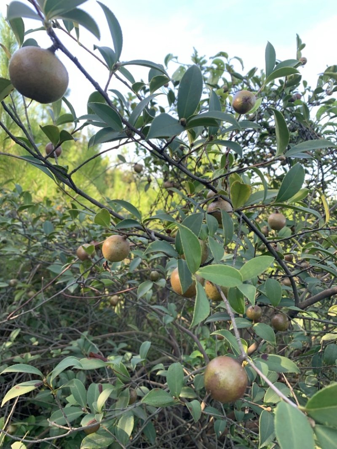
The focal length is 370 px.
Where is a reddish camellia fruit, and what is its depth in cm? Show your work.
Position in the image: (225, 379)
Edge pixels: (215, 357), (235, 400)
Size in pixels = √((235 - 215)² + (400 - 357)²) = 47 px
Actual size ≈ 3.4 cm
Depth = focal length × actual size / size in pixels = 370 × 3.4 / 47 = 26.8 cm
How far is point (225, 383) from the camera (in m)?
0.259
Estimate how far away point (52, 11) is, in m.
0.259
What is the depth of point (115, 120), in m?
0.352
